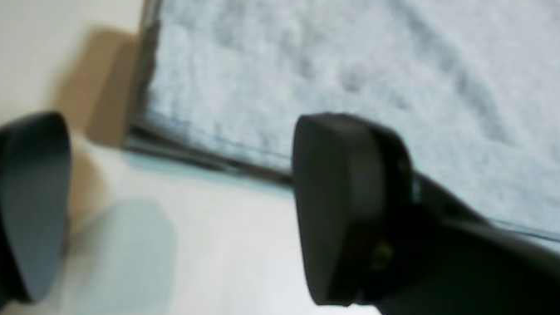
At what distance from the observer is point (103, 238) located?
0.144 m

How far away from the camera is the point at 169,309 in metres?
0.147

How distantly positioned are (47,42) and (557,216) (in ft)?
0.776

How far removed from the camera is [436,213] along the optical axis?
80 mm

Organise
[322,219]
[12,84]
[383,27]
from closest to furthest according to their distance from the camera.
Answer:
[322,219]
[12,84]
[383,27]

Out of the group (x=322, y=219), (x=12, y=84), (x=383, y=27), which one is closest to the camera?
(x=322, y=219)

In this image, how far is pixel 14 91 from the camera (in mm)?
144

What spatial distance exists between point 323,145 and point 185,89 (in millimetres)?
63

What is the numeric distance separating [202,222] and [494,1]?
8.49 inches

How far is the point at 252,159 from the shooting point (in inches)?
6.17

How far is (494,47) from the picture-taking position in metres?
0.265

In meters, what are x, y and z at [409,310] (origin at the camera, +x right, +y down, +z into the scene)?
(0.022, 0.027, 0.085)

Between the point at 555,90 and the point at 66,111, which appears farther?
the point at 555,90

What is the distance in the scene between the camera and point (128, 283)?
144 mm

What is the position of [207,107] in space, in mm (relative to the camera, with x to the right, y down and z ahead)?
(-24, -16, 146)

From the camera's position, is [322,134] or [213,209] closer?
[322,134]

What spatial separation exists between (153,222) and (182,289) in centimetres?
2.5

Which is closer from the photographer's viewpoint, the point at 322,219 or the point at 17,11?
the point at 322,219

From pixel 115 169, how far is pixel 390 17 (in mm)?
155

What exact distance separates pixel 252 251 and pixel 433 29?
153 mm

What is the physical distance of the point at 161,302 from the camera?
0.147 meters

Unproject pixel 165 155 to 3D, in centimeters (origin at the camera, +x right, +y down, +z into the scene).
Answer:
(-4.2, -0.1, 16.3)

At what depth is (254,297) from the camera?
0.161 metres
